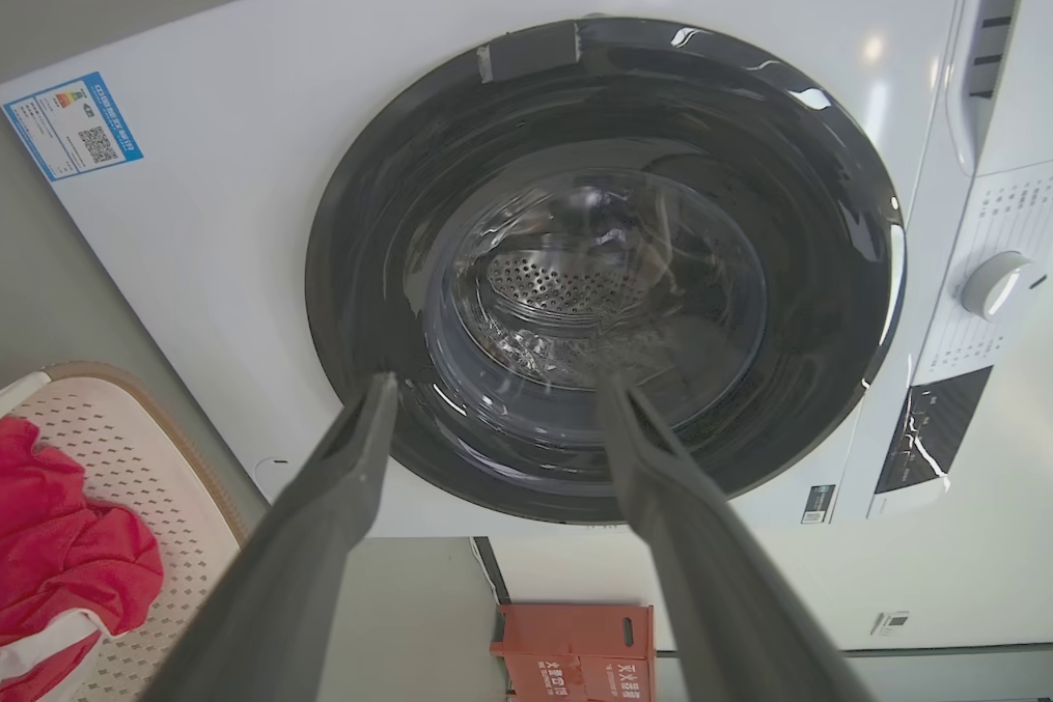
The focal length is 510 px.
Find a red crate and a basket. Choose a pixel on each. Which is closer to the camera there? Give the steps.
Red crate: at (574, 645), depth ~ 143.2 cm
Basket: at (154, 444), depth ~ 42.0 cm
Comparison: 42.0 < 143.2
Closer to the camera: basket
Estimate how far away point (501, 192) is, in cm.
39.7
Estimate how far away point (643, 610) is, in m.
1.52
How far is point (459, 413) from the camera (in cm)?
52.4
